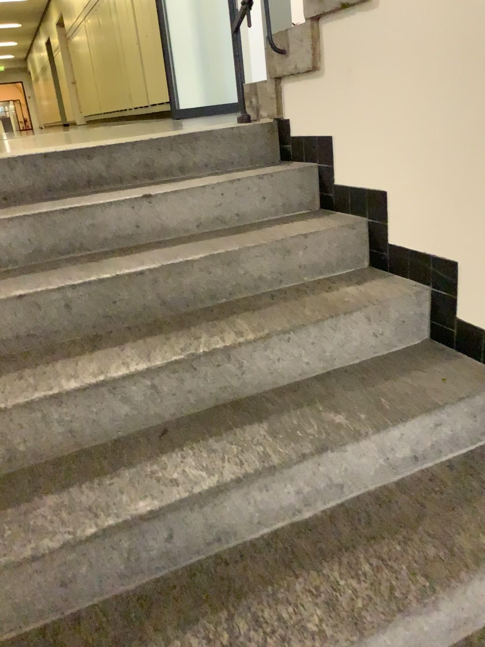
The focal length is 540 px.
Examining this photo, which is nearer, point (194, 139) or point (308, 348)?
point (308, 348)

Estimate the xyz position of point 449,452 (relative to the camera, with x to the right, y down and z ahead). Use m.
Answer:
(0.52, 0.34, 1.35)

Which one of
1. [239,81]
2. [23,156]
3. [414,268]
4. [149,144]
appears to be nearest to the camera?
[414,268]

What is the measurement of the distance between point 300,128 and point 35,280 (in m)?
1.13

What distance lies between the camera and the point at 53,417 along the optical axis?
123 centimetres

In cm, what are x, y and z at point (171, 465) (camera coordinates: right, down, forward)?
(-15, 32, 118)

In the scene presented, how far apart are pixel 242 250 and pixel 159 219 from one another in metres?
0.34

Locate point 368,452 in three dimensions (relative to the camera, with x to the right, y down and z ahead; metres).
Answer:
(0.29, 0.31, 1.24)

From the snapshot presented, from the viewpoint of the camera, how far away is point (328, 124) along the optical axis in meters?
1.85

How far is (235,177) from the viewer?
6.26ft

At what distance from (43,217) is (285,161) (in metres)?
0.96

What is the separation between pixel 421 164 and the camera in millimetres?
1472

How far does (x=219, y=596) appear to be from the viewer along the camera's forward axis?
1.03m

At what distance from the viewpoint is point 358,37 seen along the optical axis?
159 cm

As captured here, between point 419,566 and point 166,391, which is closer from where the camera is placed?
point 419,566

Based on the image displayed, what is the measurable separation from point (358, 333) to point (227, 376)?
0.40 metres

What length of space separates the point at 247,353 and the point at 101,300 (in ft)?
1.45

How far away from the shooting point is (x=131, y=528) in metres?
1.05

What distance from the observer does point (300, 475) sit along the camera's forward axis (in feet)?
3.86

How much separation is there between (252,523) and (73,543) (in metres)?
0.38

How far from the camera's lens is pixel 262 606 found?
101cm

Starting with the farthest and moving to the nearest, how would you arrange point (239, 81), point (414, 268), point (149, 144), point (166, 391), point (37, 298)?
point (239, 81), point (149, 144), point (414, 268), point (37, 298), point (166, 391)

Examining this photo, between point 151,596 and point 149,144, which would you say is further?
point 149,144
